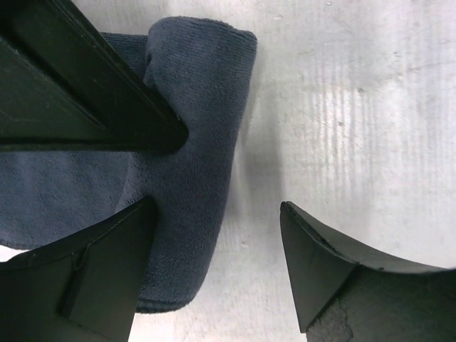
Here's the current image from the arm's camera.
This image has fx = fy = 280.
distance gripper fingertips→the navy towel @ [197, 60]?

Something like 0.07 metres.

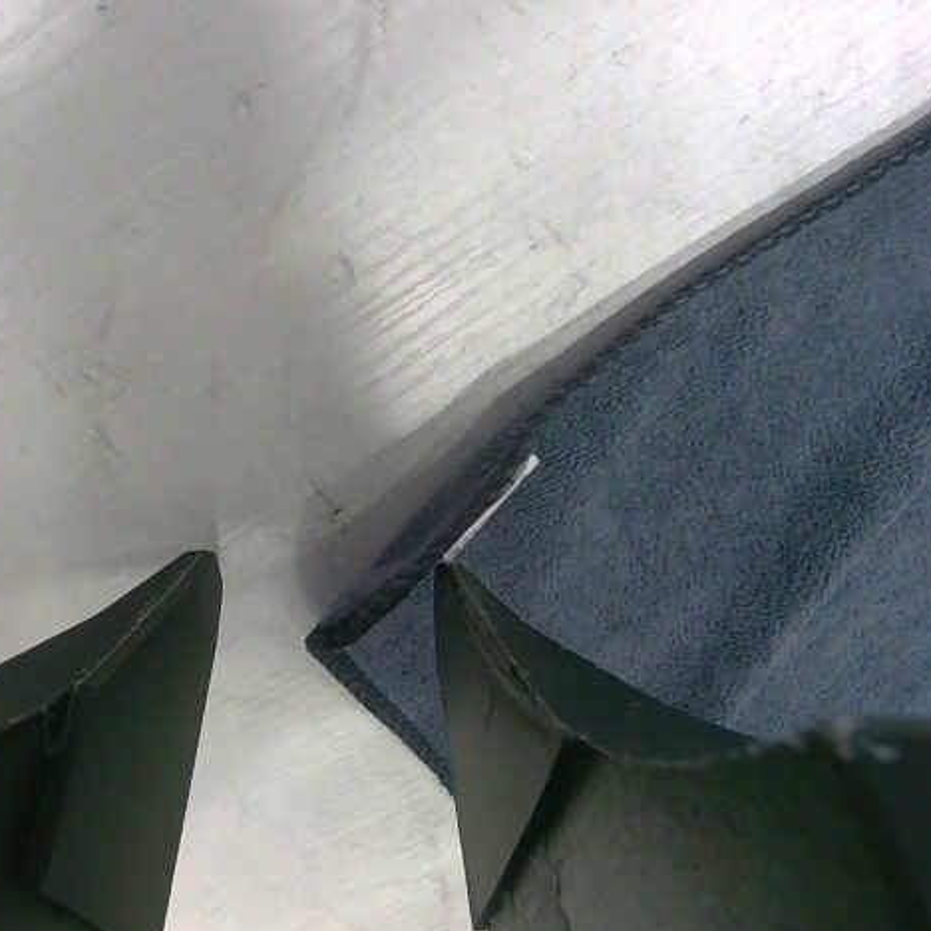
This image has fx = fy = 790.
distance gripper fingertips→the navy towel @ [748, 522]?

Something like 0.10 metres.

